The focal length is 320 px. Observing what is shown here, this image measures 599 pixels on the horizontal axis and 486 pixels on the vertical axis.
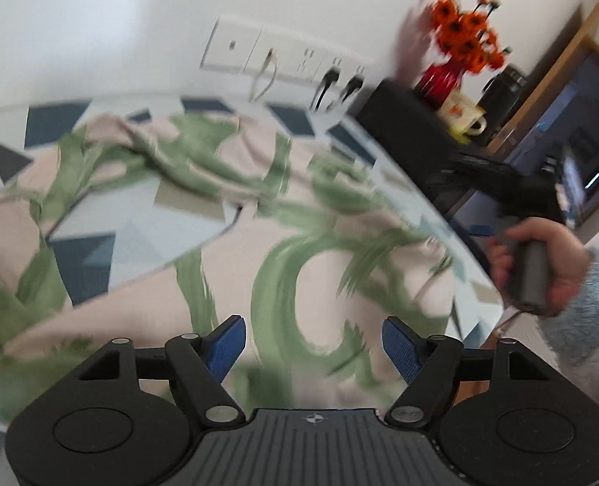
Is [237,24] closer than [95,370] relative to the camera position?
No

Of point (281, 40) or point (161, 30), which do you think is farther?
point (281, 40)

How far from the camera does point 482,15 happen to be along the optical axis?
0.50m

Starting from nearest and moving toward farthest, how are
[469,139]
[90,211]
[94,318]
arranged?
[94,318]
[90,211]
[469,139]

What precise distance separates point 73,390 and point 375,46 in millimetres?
803

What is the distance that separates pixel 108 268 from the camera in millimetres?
255

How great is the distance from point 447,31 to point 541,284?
25.49 inches

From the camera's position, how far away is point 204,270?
307 millimetres

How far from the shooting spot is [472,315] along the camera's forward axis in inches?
18.35

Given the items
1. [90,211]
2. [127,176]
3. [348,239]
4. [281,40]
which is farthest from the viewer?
[281,40]

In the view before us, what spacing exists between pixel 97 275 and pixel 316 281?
0.23m

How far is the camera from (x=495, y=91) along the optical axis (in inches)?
25.52

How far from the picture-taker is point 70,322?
206mm

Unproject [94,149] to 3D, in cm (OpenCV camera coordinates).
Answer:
(-25.4, -11.7, 32.3)

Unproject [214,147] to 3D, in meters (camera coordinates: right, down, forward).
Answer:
(-0.120, -0.134, 0.427)

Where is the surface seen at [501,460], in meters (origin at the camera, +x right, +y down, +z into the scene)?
(0.037, 0.040, 0.040)

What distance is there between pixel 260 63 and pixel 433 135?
15.84 inches

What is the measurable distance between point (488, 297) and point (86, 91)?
2.592ft

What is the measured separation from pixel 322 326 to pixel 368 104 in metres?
0.62

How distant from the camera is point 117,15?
311mm

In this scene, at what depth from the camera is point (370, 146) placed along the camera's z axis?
70.6 cm

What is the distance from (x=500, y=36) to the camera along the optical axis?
2.605 ft

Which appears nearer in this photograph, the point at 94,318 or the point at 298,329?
the point at 94,318
